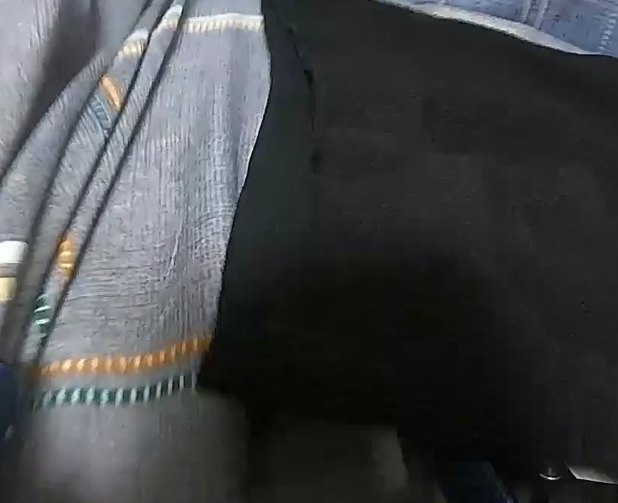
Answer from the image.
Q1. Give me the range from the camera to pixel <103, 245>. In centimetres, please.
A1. It's 13.8 centimetres away.

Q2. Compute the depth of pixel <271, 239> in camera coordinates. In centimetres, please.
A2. Looks like 14.0 centimetres.

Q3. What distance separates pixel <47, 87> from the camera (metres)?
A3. Close to 0.148 metres.

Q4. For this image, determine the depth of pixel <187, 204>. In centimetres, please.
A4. Approximately 15.3 centimetres.

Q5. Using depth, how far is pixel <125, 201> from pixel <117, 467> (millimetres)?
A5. It comes to 90 millimetres.

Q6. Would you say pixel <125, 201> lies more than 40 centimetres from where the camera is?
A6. No.

